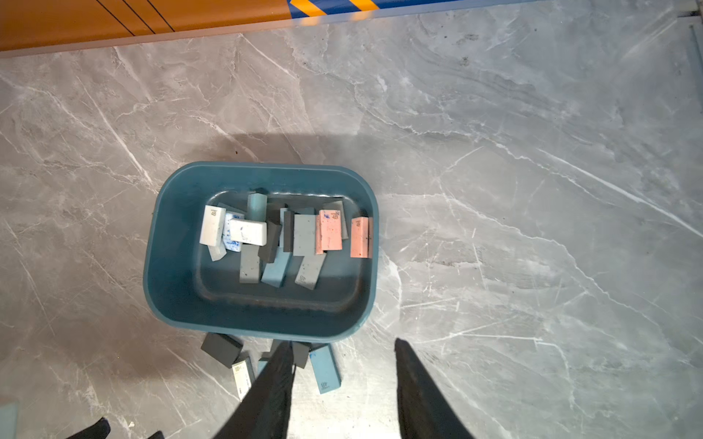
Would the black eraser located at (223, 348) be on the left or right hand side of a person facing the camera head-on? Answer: right
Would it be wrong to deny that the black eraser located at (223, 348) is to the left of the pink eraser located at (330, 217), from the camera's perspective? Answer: yes
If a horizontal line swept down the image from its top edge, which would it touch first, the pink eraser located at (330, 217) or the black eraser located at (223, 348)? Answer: the pink eraser
